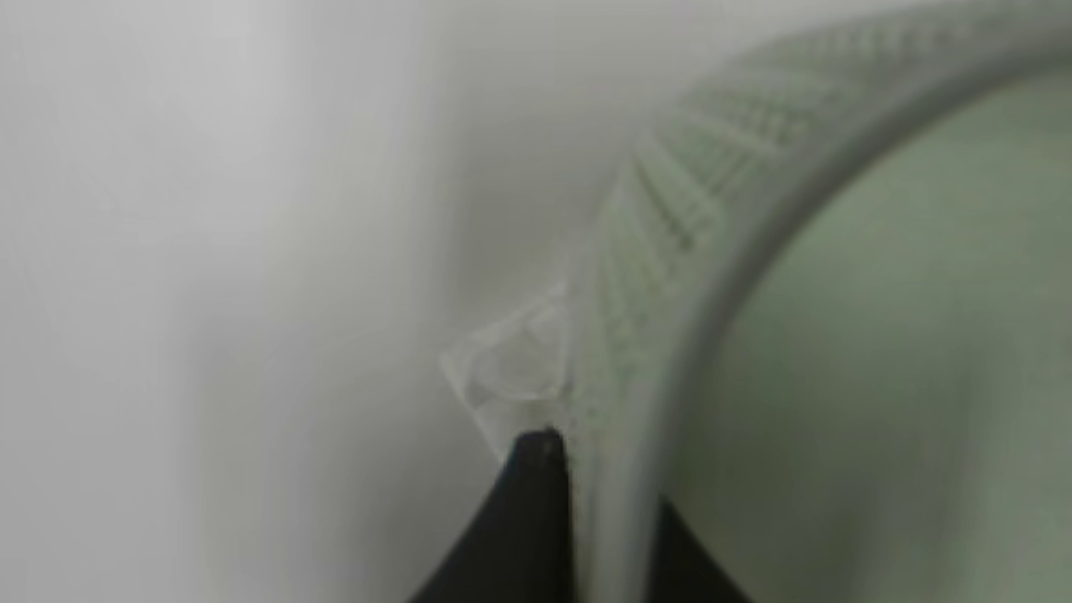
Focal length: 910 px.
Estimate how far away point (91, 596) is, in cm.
19.1
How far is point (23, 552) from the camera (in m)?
0.186
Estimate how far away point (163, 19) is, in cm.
16.5
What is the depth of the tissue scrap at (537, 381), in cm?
18.4
